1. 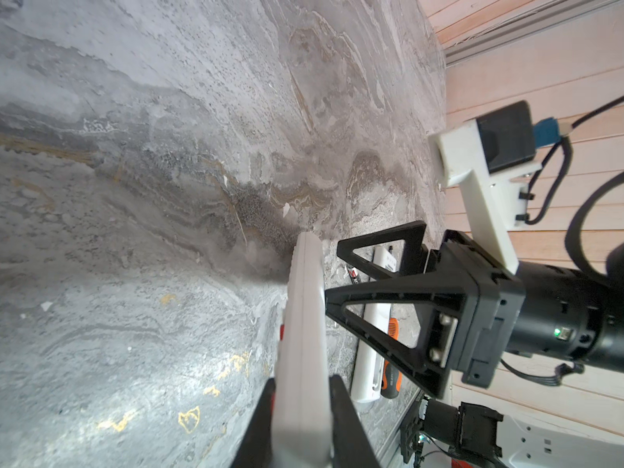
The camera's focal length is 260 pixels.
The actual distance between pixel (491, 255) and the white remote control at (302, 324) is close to 140mm.
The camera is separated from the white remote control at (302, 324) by 98mm.
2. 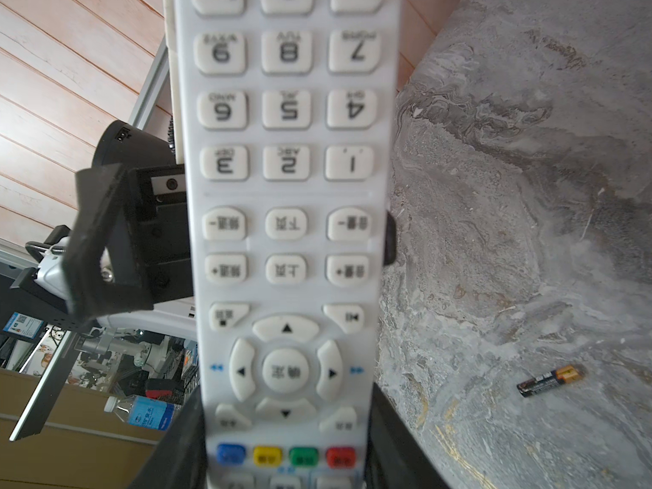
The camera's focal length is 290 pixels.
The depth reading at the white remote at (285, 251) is 70mm.
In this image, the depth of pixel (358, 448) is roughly 81mm.
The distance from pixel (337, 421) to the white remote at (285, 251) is 46mm.
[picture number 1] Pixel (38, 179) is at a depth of 109mm.
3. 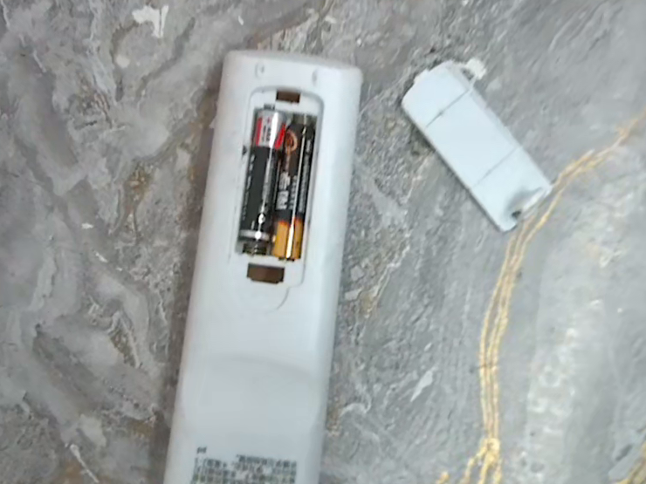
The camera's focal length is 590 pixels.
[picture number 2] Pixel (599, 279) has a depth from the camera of 273mm.
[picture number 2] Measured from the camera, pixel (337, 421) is 79mm away.
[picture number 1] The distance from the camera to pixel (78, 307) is 118mm.
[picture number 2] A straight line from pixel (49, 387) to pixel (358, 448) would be 978mm long.
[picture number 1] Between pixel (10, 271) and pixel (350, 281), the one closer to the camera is pixel (10, 271).
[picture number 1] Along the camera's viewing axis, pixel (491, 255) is 171mm out.
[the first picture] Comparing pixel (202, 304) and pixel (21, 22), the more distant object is pixel (202, 304).
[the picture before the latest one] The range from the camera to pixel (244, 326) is 71mm.
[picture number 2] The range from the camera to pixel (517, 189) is 354mm.
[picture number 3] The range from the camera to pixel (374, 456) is 205mm.
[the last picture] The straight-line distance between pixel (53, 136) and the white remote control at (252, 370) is 109mm.
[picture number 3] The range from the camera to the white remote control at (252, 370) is 188mm.
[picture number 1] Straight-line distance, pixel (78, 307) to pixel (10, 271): 28mm.
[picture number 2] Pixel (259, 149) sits 63mm from the camera.
